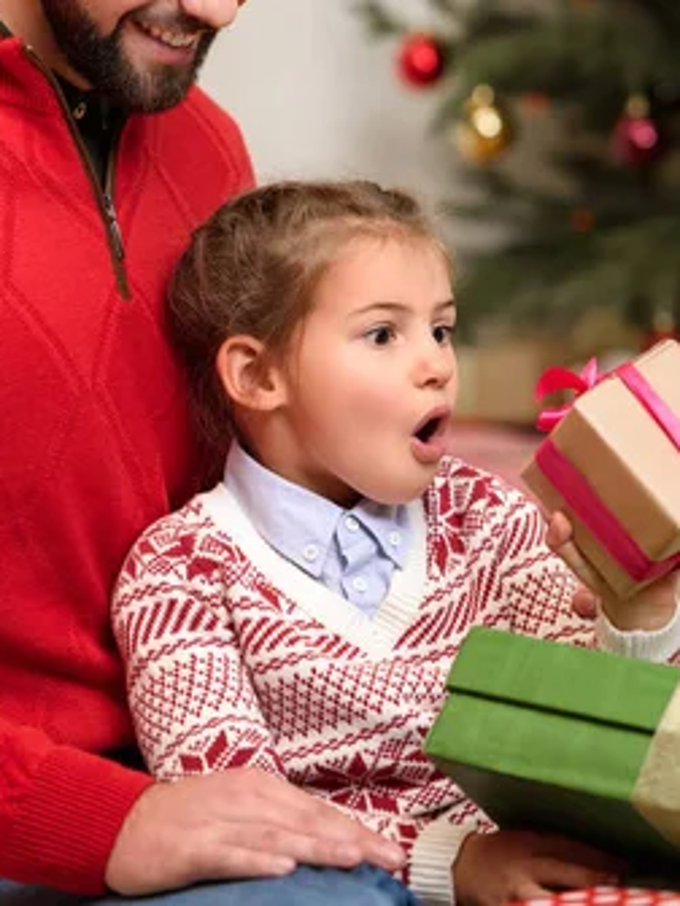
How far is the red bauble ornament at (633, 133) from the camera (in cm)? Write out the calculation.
Endpoints: (636, 93), (636, 163)
Real size ≈ 13.2 cm
Size in pixels = 163 − 93 = 70 px
Focal length ≈ 2120 px
Depth = focal length × real size ÷ size in pixels = 2120 × 13.2 ÷ 70 = 399.8 cm
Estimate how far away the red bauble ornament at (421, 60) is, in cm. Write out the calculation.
Endpoints: (420, 31), (420, 90)
Real size ≈ 11.2 cm
Size in pixels = 90 − 31 = 59 px
Depth = focal length × real size ÷ size in pixels = 2120 × 11.2 ÷ 59 = 402.4 cm
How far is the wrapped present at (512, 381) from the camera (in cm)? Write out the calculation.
Endpoints: (458, 359), (569, 360)
Real size ≈ 22.1 cm
Size in pixels = √((569 − 458)² + (360 − 359)²) = 111 px
Depth = focal length × real size ÷ size in pixels = 2120 × 22.1 ÷ 111 = 422.1 cm
